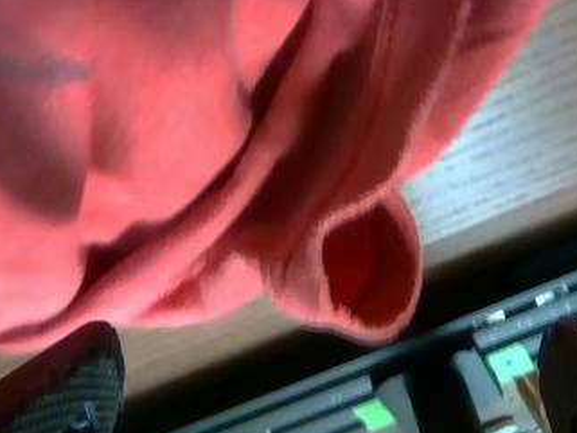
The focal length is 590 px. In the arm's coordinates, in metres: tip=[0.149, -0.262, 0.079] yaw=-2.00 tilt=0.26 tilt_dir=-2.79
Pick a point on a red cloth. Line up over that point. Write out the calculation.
Red cloth: pixel (135, 33)
Where the gripper would land: (310, 266)
Offset right in the image ~ -0.025 m
Offset up in the image ~ 0.041 m
Image right, in the arm's axes = (cos(yaw), sin(yaw)) = (cos(-2.00), sin(-2.00)) = (-0.416, -0.909)
Image up, in the arm's axes = (-sin(yaw), cos(yaw)) = (0.909, -0.416)
Move = offset right * image right + offset up * image up = -0.025 * (-0.416, -0.909) + 0.041 * (0.909, -0.416) = (0.048, 0.006) m
New position = tip + move = (0.149, -0.262) + (0.048, 0.006) = (0.197, -0.256) m
Length of the move = sqrt(0.048**2 + 0.006**2) = 0.048 m
Lined up to begin with (within 0.02 m)? 0.048 >= 0.02, so no
